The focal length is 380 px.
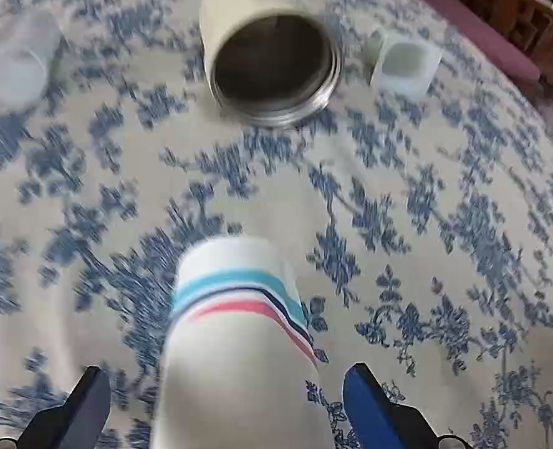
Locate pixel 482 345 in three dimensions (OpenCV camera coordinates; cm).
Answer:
(13.5, 7.3, 21.2)

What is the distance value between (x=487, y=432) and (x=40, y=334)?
0.835 feet

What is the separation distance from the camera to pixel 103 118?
0.247 meters

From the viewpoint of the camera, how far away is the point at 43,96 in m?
0.250

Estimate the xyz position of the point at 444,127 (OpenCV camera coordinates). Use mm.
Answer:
(167, -98, 348)

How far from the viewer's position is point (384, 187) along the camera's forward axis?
0.882ft

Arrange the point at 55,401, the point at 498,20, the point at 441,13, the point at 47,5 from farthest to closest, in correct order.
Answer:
the point at 498,20 > the point at 441,13 > the point at 47,5 > the point at 55,401

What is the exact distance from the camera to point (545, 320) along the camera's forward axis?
9.52 inches

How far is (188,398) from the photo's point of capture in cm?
10.6

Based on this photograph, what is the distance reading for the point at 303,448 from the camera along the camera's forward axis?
9.6cm

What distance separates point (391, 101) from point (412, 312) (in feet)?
0.717

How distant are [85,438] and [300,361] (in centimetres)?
7.3

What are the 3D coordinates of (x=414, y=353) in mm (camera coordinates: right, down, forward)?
(80, 70, 198)

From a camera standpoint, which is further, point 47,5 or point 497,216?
point 47,5

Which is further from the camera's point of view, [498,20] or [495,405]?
[498,20]

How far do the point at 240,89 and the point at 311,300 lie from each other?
158 millimetres

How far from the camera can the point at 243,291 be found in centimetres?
13.2

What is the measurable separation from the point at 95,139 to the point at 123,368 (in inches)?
6.15

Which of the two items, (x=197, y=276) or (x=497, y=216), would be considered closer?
(x=197, y=276)

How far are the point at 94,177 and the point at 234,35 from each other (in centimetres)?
12.9

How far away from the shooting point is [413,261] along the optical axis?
236 millimetres

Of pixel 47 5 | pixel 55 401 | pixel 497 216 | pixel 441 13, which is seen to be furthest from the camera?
pixel 441 13

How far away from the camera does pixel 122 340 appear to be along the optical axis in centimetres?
16.4
